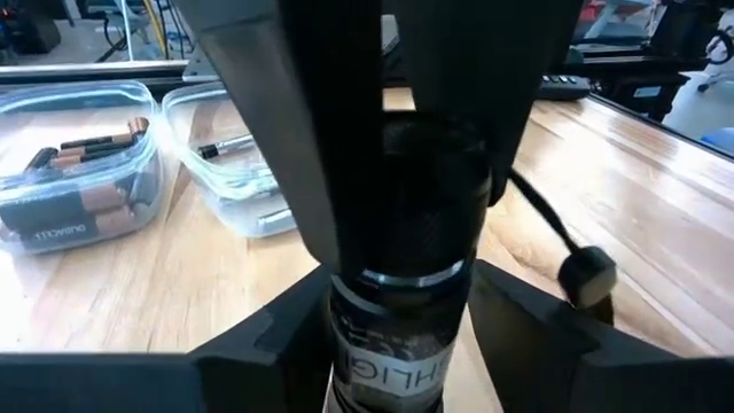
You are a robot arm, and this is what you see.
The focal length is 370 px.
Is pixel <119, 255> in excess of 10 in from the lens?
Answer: no
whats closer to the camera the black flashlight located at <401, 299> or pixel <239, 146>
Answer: the black flashlight located at <401, 299>
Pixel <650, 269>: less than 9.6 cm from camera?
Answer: no
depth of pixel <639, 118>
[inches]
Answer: 14.5 in
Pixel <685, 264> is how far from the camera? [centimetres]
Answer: 19.6 cm
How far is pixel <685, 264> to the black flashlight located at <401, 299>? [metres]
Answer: 0.207 m
